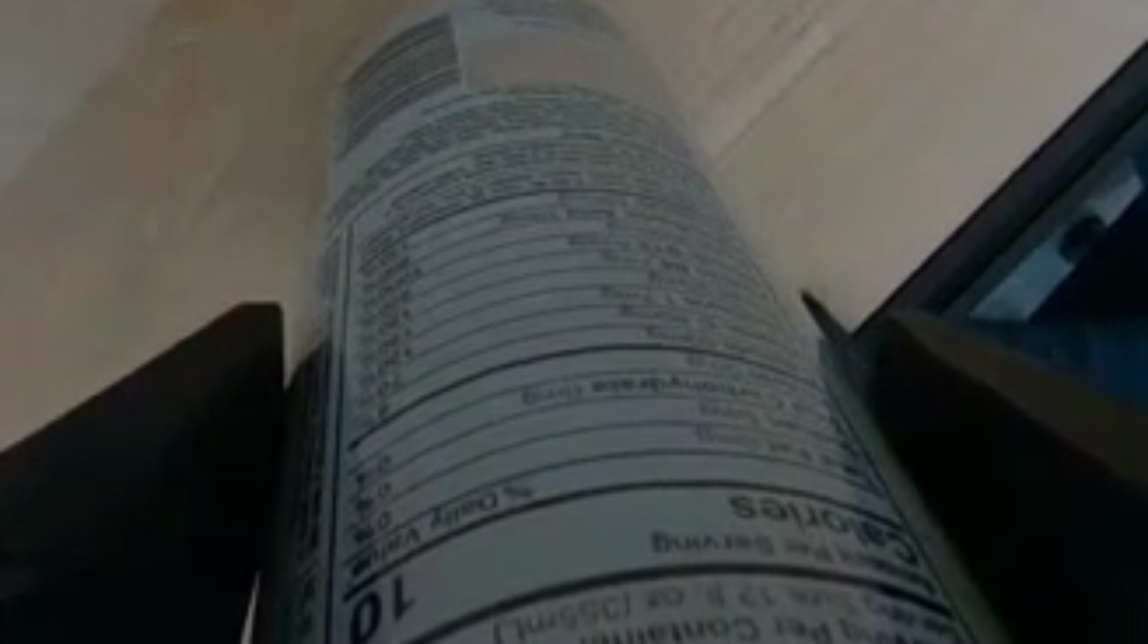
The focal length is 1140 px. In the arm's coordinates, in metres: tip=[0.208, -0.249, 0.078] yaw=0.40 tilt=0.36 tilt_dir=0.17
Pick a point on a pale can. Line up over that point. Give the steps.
Pale can: at (547, 285)
Spot straight below the gripper: (383, 81)
Offset right in the picture ≈ -0.009 m, after correcting for the viewing angle (in raw pixels, the point is right of the landing spot)
Offset up in the picture ≈ 0.015 m, after correcting for the viewing angle (in raw pixels, the point is below the landing spot)
Picture right, in the arm's axes = (cos(yaw), sin(yaw)) = (cos(0.40), sin(0.40)) = (0.921, 0.389)
Picture up, in the arm's axes = (-sin(yaw), cos(yaw)) = (-0.389, 0.921)
Move = offset right · picture right + offset up · picture up = -0.009 · (0.921, 0.389) + 0.015 · (-0.389, 0.921) = (-0.014, 0.010) m
New position = tip + move = (0.208, -0.249) + (-0.014, 0.010) = (0.194, -0.239) m
Length of the move = √((-0.014)² + 0.010²) = 0.017 m
Lined up before the move (within 0.02 m)? 0.017 < 0.02, so yes
